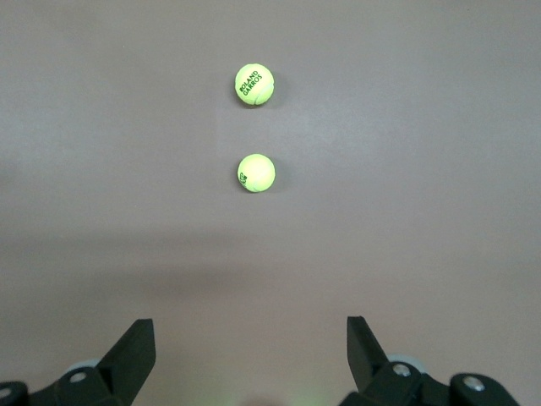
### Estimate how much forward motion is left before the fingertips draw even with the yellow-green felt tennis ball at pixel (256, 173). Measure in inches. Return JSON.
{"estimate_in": 16}

